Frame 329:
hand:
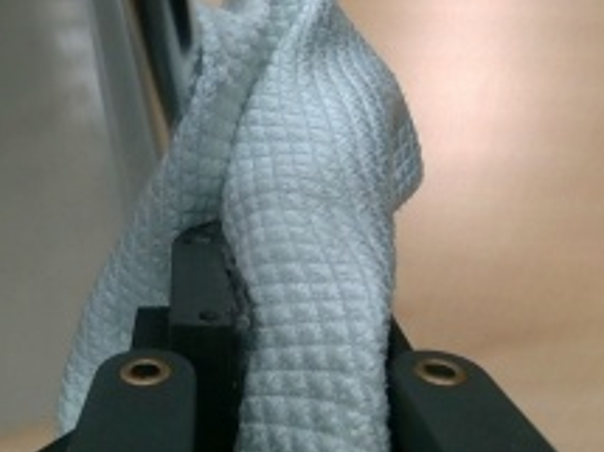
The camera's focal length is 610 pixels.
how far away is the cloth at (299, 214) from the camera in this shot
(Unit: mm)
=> 89
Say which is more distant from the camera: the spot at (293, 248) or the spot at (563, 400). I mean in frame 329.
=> spot at (563, 400)
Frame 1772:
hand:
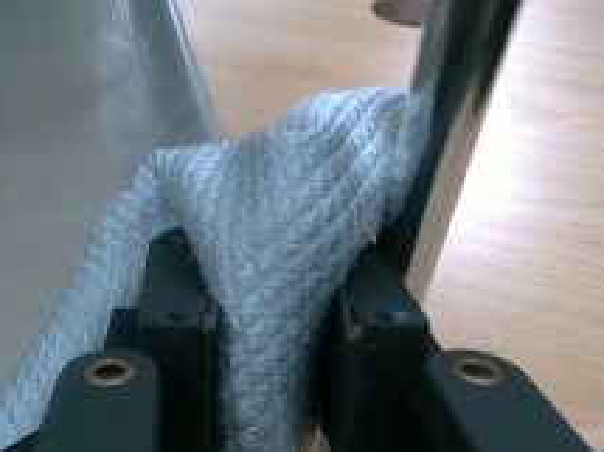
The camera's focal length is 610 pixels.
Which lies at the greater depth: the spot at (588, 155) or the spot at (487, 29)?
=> spot at (588, 155)
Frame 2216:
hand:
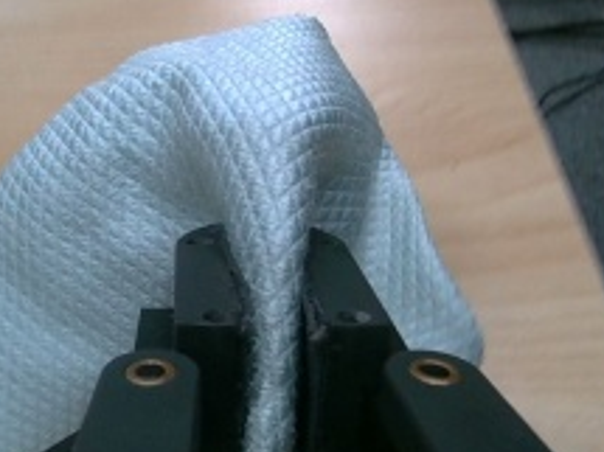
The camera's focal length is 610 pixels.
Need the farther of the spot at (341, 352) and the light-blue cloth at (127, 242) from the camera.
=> light-blue cloth at (127, 242)
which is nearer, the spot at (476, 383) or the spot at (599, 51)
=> spot at (476, 383)
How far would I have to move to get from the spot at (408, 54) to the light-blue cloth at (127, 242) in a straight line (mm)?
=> 154
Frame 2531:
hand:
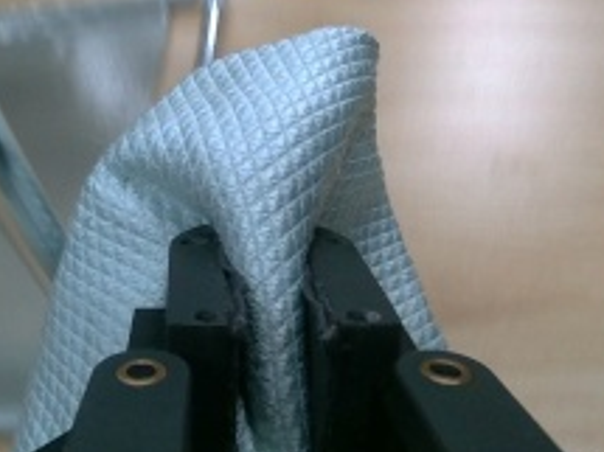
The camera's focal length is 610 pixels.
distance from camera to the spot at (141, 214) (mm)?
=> 113
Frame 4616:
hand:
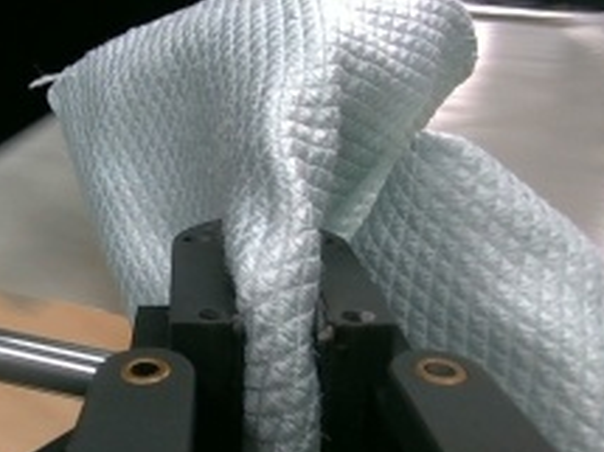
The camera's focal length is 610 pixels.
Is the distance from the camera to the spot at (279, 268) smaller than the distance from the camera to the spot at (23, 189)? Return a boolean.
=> true
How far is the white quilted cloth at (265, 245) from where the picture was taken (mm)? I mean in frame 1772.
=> 85
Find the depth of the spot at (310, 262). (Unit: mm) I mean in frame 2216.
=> 93
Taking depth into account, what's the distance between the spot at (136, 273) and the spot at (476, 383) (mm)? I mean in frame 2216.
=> 57
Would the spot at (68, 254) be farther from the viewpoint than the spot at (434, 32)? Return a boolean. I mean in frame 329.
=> false
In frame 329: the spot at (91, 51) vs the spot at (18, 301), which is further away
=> spot at (91, 51)
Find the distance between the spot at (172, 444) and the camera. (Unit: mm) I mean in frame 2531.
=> 59
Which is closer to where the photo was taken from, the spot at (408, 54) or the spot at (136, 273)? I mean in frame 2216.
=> spot at (136, 273)
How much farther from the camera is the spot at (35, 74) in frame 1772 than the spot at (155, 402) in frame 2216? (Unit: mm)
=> 244
